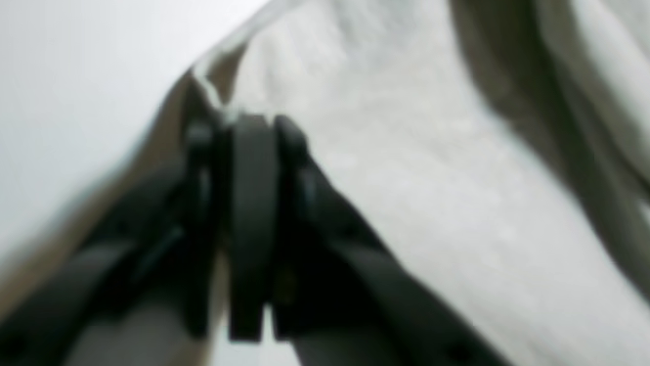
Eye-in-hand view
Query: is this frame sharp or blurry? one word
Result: Blurry
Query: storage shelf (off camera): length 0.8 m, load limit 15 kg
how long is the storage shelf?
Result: 0.8 m
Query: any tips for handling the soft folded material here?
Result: Pinch an edge and lift gently.
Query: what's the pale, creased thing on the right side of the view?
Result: It looks like a piece of light grey or off-white fabric.
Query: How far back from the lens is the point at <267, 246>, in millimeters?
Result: 95 mm
